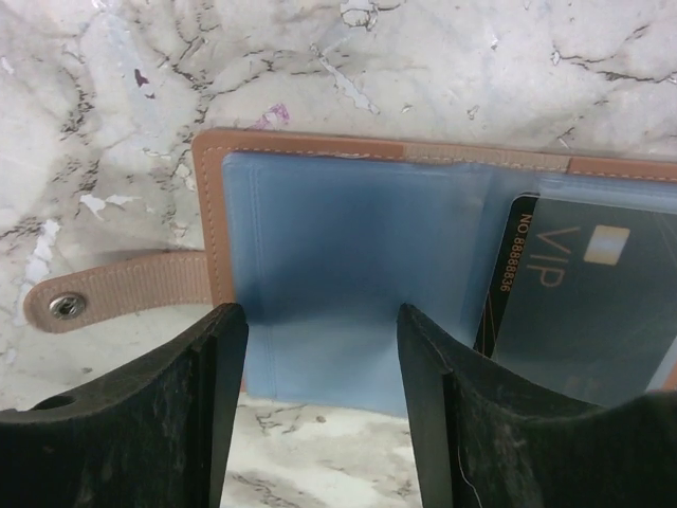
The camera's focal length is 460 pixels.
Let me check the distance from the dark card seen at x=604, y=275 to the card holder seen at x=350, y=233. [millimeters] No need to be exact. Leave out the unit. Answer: 74
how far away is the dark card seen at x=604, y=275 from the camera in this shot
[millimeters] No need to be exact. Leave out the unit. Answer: 131
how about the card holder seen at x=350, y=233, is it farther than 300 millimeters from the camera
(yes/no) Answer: no
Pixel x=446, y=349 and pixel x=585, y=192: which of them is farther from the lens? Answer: pixel x=585, y=192
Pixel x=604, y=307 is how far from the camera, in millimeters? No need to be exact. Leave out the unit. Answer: 136
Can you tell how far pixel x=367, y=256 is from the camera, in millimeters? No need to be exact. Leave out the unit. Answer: 140
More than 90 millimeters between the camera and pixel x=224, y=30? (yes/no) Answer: yes
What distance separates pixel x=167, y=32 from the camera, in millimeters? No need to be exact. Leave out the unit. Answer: 117
